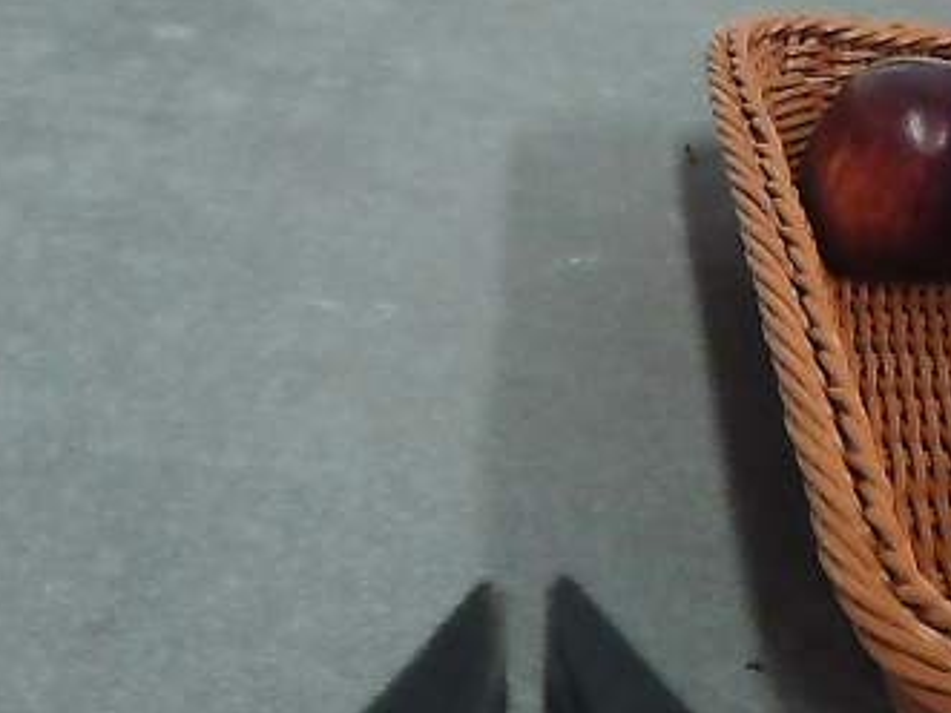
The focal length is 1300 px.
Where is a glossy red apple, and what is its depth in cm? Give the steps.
Pixel: (912, 162)
Edge pixels: (909, 58), (909, 274)
Size in pixels = 274 − 58 = 216 px
Real size ≈ 6.2 cm
Distance = focal length × real size ÷ size in pixels = 1300 × 6.2 ÷ 216 = 37.3 cm
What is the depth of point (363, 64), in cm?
51.5
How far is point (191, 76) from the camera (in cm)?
49.1
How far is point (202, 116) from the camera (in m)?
0.463
